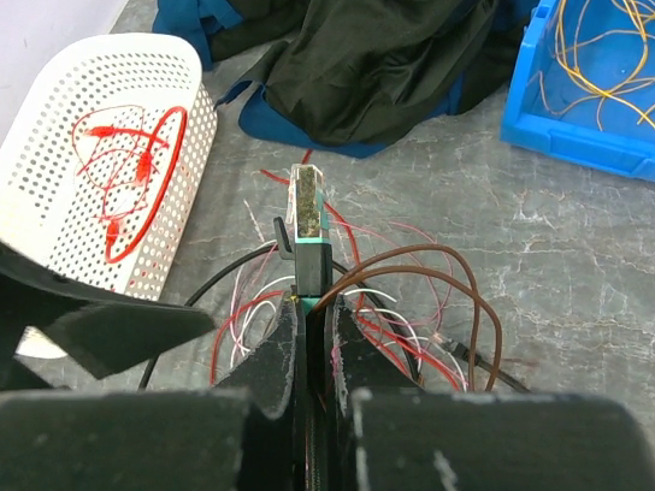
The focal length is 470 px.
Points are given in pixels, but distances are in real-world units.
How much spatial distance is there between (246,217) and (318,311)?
1.296 feet

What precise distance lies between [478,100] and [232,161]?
0.272 metres

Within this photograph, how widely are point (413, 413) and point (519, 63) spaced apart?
38.7cm

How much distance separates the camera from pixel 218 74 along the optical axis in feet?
1.927

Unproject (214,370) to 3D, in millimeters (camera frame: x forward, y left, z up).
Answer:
(463, 110, -122)

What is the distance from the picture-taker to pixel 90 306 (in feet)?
0.775

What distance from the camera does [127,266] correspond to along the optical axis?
1.397ft

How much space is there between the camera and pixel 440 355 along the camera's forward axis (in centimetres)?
40.3

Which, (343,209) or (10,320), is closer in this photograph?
(10,320)

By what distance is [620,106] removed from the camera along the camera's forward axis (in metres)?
0.420

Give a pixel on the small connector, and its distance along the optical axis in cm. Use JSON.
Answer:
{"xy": [307, 219], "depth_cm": 13.5}

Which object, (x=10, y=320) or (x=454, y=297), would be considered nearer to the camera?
(x=10, y=320)

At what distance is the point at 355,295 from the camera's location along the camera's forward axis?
1.447 ft

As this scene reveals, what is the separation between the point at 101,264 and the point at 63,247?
0.226 feet

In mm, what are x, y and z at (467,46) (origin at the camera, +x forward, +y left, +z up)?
(390, -118, 167)

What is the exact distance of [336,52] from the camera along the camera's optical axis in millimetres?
377

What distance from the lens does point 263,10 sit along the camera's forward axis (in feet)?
1.613

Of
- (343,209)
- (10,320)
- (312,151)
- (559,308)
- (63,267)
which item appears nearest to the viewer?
(10,320)

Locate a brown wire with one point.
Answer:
(422, 248)
